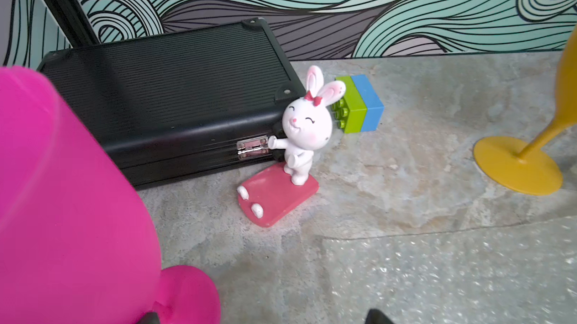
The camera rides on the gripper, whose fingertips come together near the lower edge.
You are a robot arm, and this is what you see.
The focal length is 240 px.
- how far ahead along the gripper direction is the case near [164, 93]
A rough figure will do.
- That'd be 20 cm.
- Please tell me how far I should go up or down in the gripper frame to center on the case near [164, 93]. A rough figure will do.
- Shift 5 cm up.
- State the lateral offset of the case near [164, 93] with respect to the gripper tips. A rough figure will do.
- It comes to 10 cm to the left.
